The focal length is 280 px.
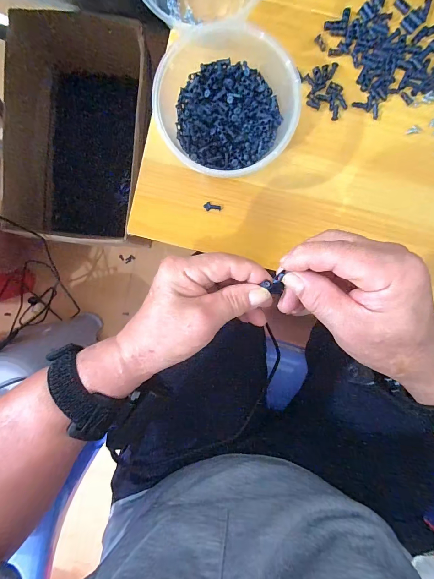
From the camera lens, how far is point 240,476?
0.936 ft

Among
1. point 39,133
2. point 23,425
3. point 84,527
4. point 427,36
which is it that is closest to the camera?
point 23,425

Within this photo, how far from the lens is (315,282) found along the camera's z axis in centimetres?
19.7

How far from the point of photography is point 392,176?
1.097 ft

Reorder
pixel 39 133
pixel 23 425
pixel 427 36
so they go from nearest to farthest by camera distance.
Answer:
pixel 23 425 < pixel 427 36 < pixel 39 133

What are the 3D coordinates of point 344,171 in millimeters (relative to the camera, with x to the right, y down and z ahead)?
(149, -138, 332)

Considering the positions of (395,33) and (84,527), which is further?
(84,527)

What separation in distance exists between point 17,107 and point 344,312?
2.602 feet

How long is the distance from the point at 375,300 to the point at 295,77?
0.233 metres

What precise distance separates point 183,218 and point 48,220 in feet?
2.025

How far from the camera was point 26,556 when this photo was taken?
0.847ft

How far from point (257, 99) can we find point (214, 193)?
10.8 centimetres

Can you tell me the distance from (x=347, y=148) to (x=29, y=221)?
750 mm

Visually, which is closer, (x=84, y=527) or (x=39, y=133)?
(x=84, y=527)

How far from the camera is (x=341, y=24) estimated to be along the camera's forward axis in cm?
31.7

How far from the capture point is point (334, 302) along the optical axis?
0.192 metres

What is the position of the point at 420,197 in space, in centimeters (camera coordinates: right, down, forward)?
(24.1, -11.0, 33.8)

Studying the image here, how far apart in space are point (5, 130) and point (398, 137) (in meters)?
0.746

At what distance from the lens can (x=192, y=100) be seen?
30.8 centimetres

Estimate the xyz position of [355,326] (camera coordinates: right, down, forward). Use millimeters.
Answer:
(89, 24, 184)

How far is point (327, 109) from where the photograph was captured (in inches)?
12.86

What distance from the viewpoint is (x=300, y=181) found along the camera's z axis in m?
0.333

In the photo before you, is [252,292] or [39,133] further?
[39,133]
